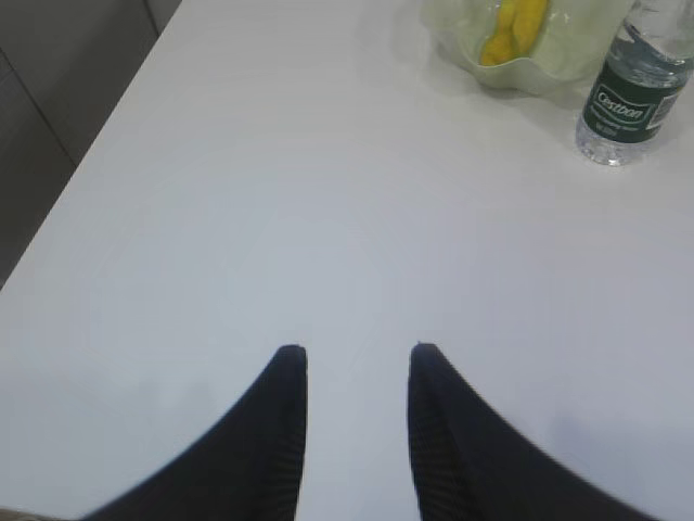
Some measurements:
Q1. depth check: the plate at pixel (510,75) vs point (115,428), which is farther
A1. the plate at pixel (510,75)

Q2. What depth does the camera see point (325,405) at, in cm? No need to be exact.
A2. roughly 34 centimetres

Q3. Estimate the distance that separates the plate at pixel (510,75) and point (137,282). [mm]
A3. roughly 355 millimetres

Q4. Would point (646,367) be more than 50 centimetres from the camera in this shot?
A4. no

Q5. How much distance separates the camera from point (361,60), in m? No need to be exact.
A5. roughly 0.55 metres

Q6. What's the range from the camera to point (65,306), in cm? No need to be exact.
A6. roughly 39 centimetres

